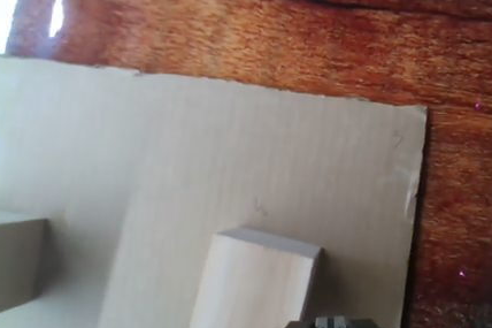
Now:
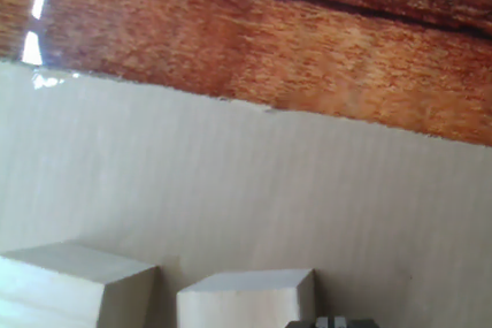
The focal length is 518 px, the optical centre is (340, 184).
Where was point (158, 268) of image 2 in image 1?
[46, 221]
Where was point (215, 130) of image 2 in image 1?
[93, 95]
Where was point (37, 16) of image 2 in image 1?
out of view
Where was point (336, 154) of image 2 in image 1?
[199, 110]
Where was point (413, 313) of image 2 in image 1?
hidden
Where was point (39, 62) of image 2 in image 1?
out of view
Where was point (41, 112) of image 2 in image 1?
out of view
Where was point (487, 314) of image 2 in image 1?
[334, 238]
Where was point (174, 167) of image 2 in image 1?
[59, 129]
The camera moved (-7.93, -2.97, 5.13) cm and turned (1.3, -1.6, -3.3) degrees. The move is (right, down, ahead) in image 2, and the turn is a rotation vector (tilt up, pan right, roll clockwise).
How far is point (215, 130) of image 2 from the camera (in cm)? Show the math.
Same point in image 1: (93, 95)
Lens distortion: small
Corrected for the turn = (93, 95) rotated by (-1.3, 1.6, 3.3) degrees = (117, 95)
Disparity in x = 117 - 215 = -98 px
Pixels from centre = 117 - 340 = -223 px
Depth = (focal length * move right - pixels from centre * move ahead) / disparity = (518 * (-7.93) - (-223) * 5.13) / (-98) = (-4107.74 - (-1143.99)) / (-98) = -2963.75 / (-98) = 30.2 cm
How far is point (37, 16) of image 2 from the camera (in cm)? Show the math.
Same point in image 1: out of view, so can't triangulate
Depth ≈ 32.2 cm
